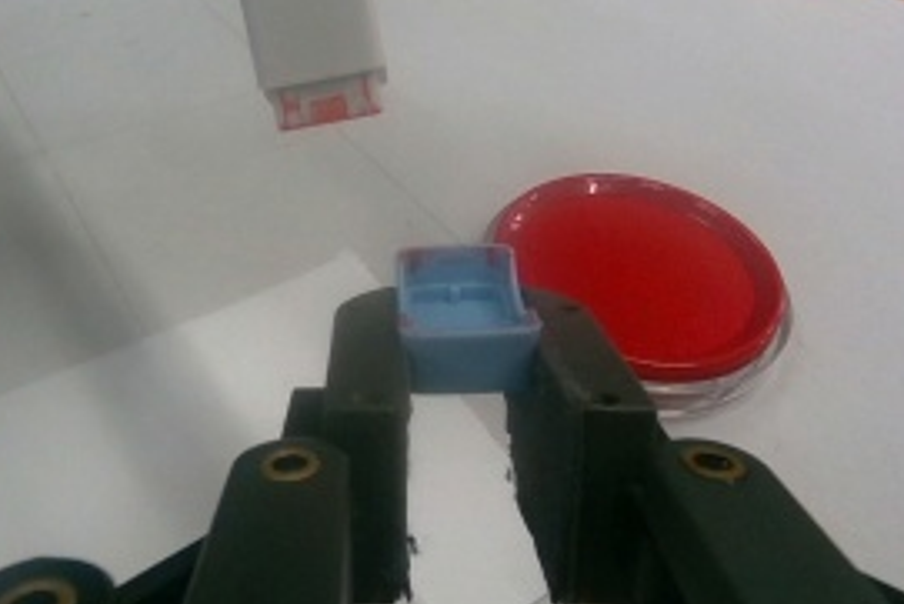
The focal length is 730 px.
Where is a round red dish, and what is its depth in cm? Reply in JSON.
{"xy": [625, 245], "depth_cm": 19.9}
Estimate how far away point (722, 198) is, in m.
0.24
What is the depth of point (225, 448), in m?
0.16
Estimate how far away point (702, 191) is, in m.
0.24
